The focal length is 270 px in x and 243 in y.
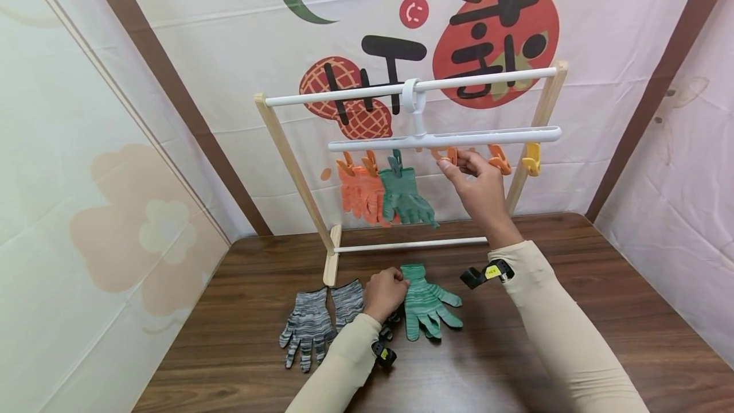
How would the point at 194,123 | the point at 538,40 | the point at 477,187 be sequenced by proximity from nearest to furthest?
1. the point at 477,187
2. the point at 538,40
3. the point at 194,123

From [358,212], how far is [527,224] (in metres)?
0.477

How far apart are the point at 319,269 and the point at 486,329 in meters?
0.405

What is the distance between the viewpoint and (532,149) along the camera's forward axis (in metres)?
0.386

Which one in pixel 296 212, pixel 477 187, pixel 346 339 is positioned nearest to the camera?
pixel 477 187

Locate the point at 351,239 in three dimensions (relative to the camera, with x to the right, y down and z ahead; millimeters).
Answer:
(-81, 101, 770)

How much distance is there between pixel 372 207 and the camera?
0.595 metres

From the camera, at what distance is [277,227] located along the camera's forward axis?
2.626ft

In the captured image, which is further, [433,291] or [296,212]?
[296,212]

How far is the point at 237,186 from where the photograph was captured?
694mm

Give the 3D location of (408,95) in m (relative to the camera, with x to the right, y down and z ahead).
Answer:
(0.039, -0.172, 0.384)

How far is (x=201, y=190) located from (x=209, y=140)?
0.531ft

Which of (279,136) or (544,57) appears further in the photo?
(544,57)

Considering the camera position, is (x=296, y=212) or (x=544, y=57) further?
(x=296, y=212)

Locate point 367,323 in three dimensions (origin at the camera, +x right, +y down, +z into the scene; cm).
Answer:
(-2.1, 20.4, 43.2)

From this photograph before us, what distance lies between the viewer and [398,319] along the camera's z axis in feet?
1.784

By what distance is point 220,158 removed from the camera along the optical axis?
633 millimetres

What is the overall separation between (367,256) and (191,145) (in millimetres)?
503

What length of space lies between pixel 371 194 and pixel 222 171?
379 mm

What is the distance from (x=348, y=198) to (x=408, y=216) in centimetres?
14.8

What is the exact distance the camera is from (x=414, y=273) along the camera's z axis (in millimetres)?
604

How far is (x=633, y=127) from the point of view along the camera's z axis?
0.618 m

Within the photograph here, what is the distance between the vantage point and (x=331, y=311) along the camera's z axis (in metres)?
0.587
